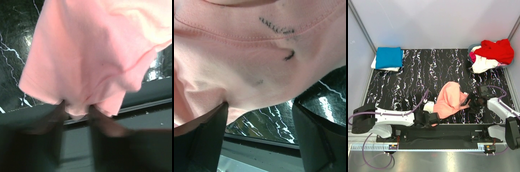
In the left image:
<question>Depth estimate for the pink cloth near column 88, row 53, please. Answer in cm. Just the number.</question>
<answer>12.9</answer>
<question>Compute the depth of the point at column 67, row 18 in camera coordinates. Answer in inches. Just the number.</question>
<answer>4.6</answer>
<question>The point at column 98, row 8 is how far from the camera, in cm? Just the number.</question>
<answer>11.5</answer>
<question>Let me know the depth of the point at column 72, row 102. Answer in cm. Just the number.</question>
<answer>13.8</answer>
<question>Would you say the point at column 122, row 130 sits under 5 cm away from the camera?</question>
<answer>No.</answer>
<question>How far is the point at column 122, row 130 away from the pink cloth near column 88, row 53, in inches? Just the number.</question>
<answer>3.0</answer>
